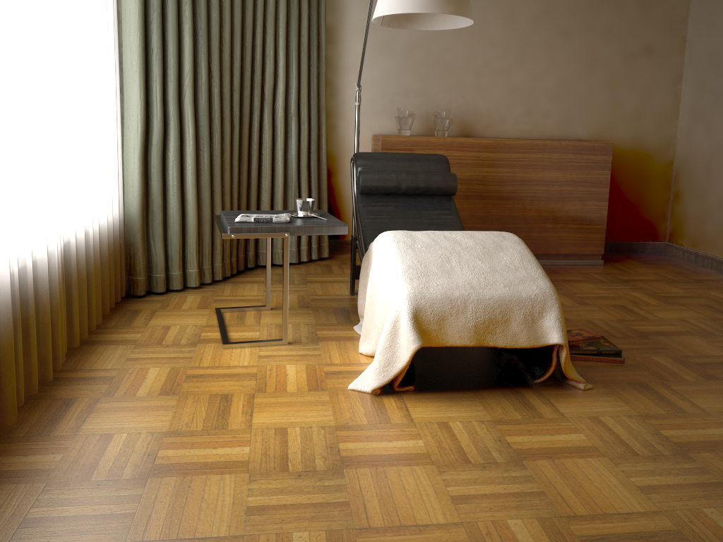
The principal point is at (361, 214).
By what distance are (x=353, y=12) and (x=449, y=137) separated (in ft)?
3.82

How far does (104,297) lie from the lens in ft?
9.51

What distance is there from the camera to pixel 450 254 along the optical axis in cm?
245

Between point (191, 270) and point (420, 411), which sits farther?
point (191, 270)

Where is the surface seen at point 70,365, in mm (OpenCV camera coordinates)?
(-1119, 582, 2402)

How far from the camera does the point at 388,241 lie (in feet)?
8.31

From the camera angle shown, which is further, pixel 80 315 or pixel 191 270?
pixel 191 270

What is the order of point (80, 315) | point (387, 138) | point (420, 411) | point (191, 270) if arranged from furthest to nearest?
point (387, 138), point (191, 270), point (80, 315), point (420, 411)

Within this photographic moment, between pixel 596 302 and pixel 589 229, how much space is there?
42.5 inches

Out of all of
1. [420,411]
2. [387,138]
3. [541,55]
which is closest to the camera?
[420,411]

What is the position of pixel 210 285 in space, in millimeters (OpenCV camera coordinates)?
(-889, 414, 3660)

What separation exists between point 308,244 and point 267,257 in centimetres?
113

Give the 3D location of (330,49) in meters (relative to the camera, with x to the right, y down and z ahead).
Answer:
(-0.22, -1.20, 4.51)

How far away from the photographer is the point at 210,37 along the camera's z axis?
3.52 m

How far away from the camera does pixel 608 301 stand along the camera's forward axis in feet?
11.7

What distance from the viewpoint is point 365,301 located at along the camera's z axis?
2867 millimetres

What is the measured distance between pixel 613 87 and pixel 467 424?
364 centimetres

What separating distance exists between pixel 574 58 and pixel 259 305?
3128mm

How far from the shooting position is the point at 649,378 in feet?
8.03

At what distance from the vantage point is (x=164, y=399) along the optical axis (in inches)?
84.2

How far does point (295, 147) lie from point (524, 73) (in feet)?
6.16

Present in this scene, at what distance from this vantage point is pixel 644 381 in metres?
2.42

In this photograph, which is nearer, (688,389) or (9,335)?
(9,335)
